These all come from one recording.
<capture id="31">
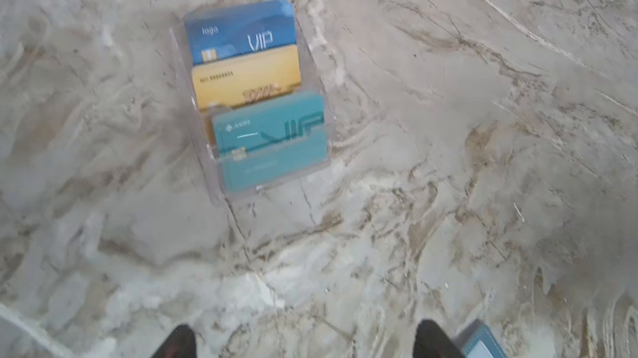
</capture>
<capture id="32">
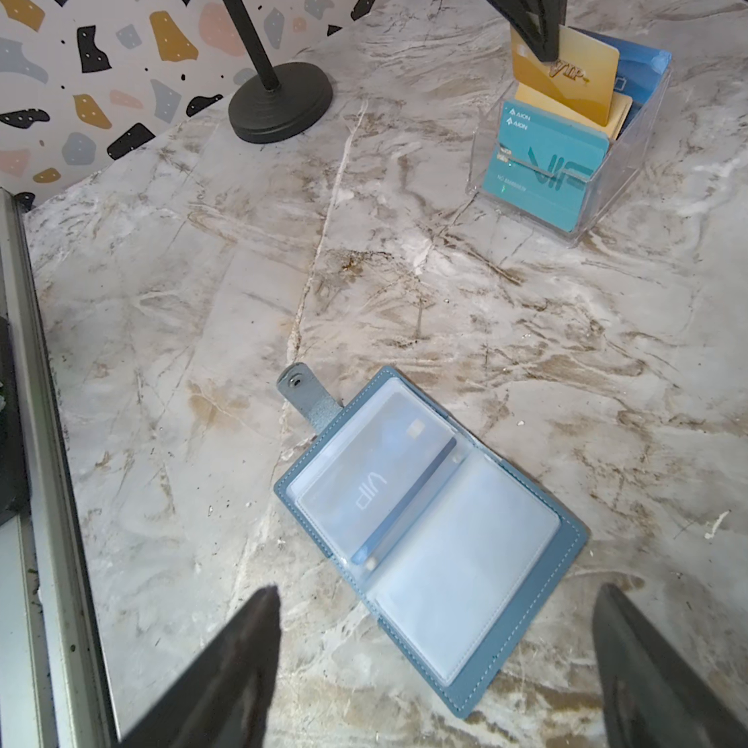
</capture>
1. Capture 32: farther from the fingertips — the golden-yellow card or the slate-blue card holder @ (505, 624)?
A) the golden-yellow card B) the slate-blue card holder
A
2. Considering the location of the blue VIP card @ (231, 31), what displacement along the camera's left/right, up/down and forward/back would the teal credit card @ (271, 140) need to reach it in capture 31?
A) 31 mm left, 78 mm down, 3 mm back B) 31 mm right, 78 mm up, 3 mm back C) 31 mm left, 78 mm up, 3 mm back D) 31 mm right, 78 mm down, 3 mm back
C
